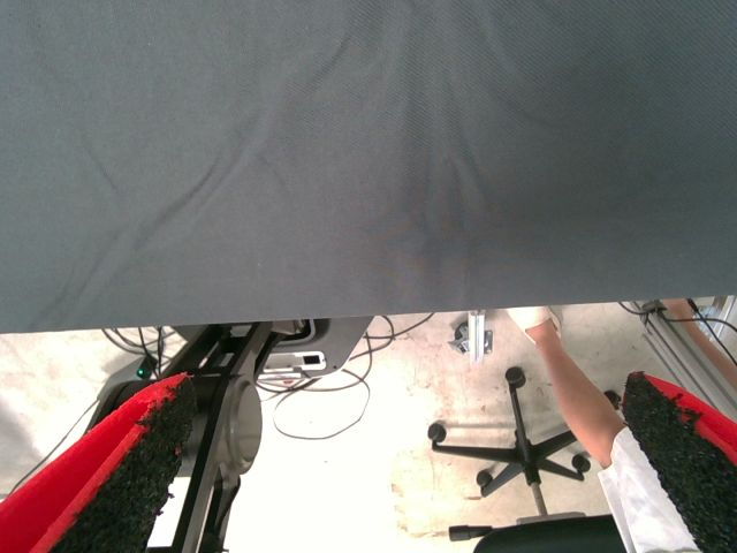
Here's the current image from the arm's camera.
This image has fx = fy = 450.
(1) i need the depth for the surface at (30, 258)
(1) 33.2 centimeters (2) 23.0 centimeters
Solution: (2)
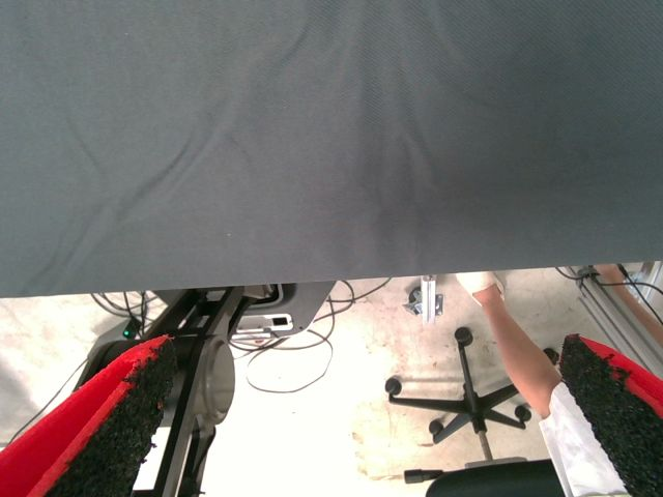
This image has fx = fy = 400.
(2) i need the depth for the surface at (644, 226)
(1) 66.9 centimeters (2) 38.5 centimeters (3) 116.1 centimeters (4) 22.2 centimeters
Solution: (4)
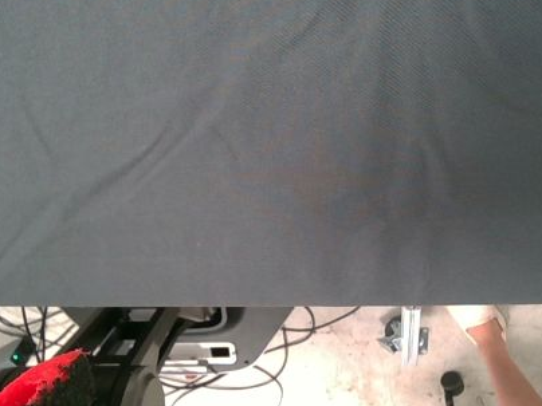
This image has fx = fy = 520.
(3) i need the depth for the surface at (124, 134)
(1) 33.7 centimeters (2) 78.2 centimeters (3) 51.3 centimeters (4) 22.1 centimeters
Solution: (4)
